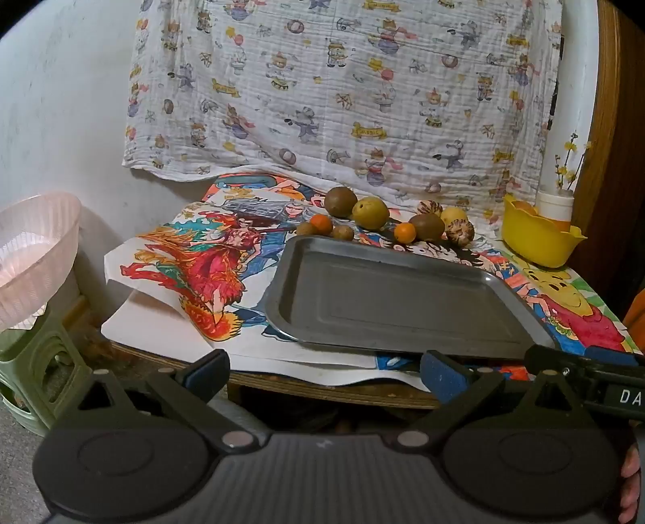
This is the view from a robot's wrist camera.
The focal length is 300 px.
need width of the yellow-green fruit located at column 371, row 213
Use millimeters. Just the number.
Answer: 57
Between the empty metal tray located at column 395, row 306 and the yellow-green fruit located at column 371, row 213, which is nearer the lens?
Answer: empty metal tray
How far are the empty metal tray located at column 395, row 306 and the yellow bowl located at column 538, row 238 from each other in millimeters? Just the number.
Answer: 396
